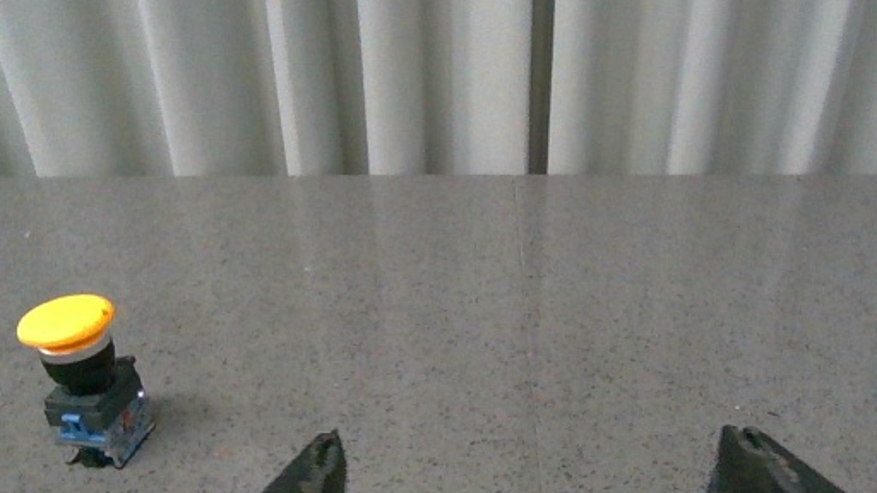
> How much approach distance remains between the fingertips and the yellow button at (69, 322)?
That'd be 16.9 centimeters.
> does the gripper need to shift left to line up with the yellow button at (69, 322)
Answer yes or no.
yes
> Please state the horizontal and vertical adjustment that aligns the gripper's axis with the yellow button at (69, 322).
Move the gripper 17.3 centimeters to the left and 8.5 centimeters down.
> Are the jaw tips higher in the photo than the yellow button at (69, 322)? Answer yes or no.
No.
